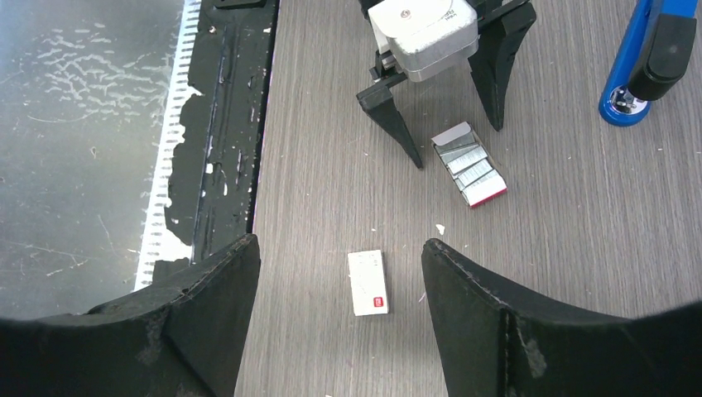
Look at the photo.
The distance between the camera and the blue stapler comes out to 0.264 m.
Compared with the fingertips, the blue stapler sits off to the side by 0.231 m right.
